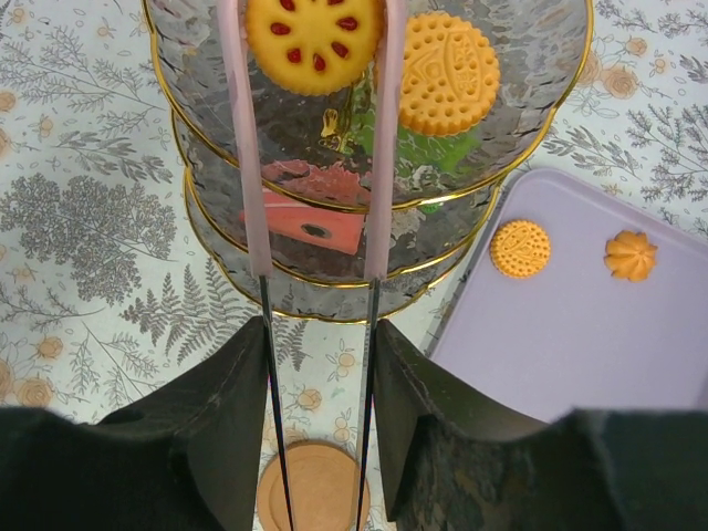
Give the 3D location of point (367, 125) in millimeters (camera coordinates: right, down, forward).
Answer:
(5, -54, 185)

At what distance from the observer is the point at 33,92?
0.40 meters

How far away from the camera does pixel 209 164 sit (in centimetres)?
27.1

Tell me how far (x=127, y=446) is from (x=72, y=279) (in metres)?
0.41

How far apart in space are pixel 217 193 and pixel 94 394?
0.734ft

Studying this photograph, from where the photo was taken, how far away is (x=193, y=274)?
0.39 m

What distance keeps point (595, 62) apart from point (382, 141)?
40.8 cm

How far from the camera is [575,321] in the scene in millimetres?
411

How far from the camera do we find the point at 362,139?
0.606 feet

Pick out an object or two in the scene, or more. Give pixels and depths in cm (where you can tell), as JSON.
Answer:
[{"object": "red-dotted jam biscuit", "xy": [315, 39], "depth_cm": 11.4}, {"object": "three-tier glass stand", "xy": [530, 123]}, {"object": "lilac tray", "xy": [602, 353], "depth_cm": 41.0}]

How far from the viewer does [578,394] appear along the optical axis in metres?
0.41

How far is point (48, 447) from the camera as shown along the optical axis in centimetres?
3.4

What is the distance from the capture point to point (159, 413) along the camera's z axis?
73mm

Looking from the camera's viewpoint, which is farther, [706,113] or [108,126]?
[706,113]

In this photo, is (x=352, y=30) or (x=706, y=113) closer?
(x=352, y=30)

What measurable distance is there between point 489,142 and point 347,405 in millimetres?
272

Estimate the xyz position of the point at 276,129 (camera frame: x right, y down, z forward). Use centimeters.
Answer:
(-3.0, -5.1, 17.9)

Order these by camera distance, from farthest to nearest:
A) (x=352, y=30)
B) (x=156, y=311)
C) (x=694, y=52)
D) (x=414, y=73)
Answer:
(x=694, y=52) → (x=156, y=311) → (x=414, y=73) → (x=352, y=30)
